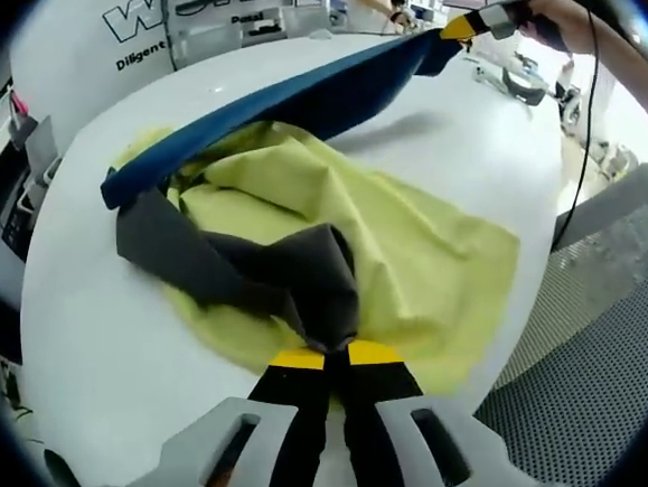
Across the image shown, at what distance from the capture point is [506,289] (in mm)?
131

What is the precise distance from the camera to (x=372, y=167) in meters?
0.206

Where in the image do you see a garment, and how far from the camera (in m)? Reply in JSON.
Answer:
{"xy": [401, 246], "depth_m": 0.144}

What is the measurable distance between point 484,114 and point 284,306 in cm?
46.2

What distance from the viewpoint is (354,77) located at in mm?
175

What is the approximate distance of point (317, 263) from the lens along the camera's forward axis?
0.116 m

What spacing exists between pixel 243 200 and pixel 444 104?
372mm

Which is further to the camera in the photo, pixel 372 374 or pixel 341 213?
pixel 341 213

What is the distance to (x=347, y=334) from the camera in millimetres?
103

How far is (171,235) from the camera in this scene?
12.4cm

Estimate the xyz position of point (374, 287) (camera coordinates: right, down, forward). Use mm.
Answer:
(26, 23, 119)

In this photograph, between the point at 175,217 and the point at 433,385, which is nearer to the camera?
the point at 433,385

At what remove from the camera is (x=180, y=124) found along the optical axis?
288mm

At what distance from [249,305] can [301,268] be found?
0.037 meters

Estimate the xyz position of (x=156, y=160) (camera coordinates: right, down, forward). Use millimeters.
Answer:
(-121, -58, 132)

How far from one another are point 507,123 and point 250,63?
657 mm

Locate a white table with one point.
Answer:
(110, 348)

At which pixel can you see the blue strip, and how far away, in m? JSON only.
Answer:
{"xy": [322, 96], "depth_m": 0.180}

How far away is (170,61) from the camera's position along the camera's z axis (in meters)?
1.465

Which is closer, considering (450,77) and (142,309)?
(142,309)
